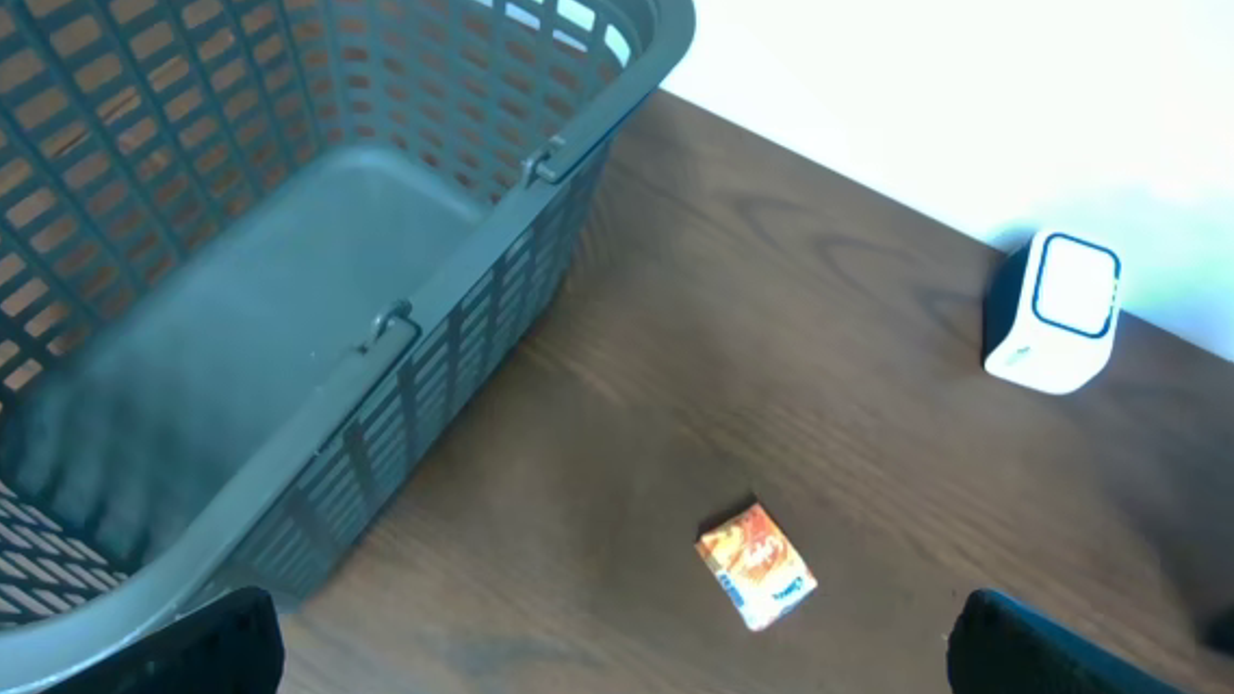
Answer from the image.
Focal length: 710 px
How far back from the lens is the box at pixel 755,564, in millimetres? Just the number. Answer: 487
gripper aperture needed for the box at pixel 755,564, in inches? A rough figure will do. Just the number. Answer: 2
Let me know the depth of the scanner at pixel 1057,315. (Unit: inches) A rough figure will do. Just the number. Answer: 23
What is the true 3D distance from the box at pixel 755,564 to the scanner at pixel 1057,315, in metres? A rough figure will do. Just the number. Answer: 0.35
